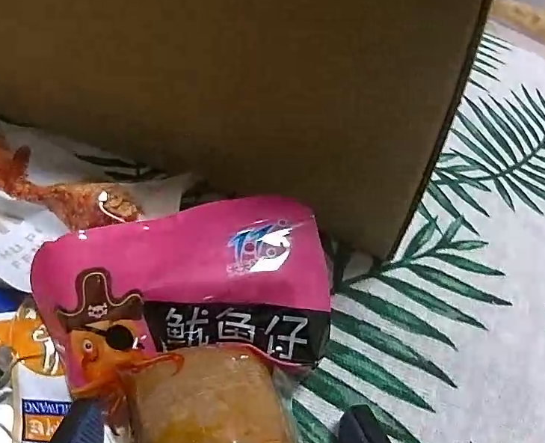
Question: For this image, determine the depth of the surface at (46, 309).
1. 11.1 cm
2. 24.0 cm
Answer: 1

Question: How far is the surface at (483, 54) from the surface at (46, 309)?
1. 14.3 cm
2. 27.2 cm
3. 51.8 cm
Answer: 2

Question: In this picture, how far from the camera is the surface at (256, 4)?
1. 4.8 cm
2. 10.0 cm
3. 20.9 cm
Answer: 2

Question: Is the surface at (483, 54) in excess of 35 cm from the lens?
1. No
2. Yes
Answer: 1

